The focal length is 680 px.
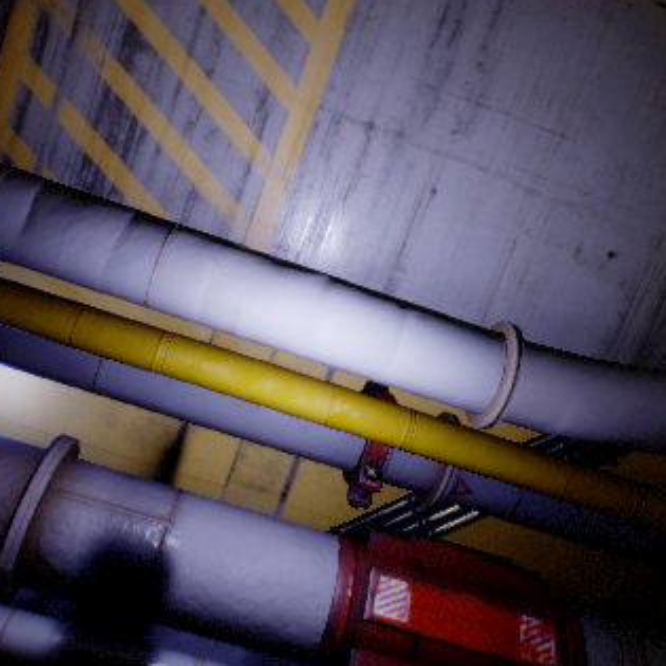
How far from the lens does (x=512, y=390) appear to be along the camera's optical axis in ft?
12.3

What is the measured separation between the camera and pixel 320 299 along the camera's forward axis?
3690mm

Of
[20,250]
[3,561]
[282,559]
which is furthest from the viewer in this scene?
[282,559]

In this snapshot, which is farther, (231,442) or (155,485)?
(231,442)

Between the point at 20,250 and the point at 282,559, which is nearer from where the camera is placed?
the point at 20,250

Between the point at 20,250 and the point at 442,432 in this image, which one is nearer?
the point at 20,250

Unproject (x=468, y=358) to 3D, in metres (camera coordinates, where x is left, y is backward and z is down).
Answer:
(-0.75, -3.79, 0.12)

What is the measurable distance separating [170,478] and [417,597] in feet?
6.76

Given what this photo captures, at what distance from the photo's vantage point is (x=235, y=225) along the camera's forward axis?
15.5ft

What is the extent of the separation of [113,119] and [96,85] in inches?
9.6

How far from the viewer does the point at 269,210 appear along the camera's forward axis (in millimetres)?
4684

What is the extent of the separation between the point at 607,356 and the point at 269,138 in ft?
9.75

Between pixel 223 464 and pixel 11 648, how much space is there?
188 centimetres

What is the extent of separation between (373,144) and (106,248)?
1979mm

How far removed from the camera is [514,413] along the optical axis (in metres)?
3.91

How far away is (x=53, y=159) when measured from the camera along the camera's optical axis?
4.54 m

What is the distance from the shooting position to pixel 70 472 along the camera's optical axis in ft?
13.8

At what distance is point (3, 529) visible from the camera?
397 centimetres

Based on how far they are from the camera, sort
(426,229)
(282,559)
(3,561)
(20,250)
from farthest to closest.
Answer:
(426,229), (282,559), (3,561), (20,250)

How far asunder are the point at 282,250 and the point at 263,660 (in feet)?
8.59

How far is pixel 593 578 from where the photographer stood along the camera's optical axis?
18.7ft

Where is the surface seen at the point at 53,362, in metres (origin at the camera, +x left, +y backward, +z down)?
(1.71, -4.23, 0.15)

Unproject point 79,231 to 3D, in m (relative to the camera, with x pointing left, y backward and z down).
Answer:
(1.32, -3.50, -0.54)
